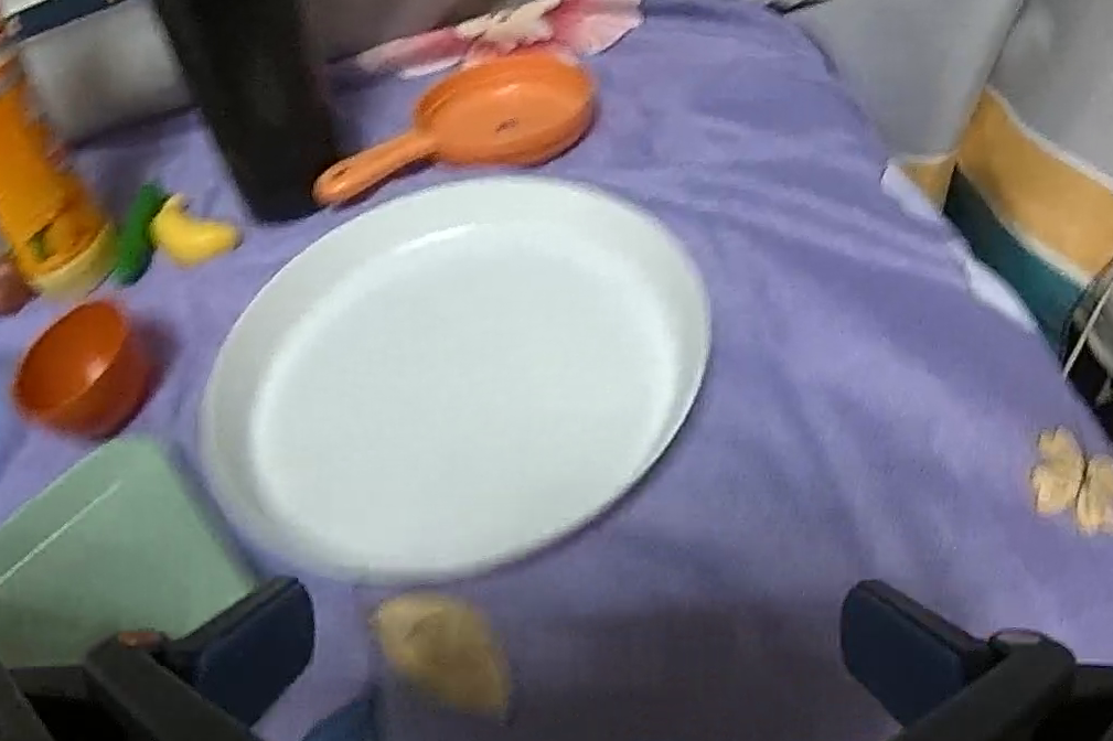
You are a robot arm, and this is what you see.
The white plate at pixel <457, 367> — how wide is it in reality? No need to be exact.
About 0.19 m.

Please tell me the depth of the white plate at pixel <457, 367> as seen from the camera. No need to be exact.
About 0.30 m.

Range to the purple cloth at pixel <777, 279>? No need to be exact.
About 0.31 m.

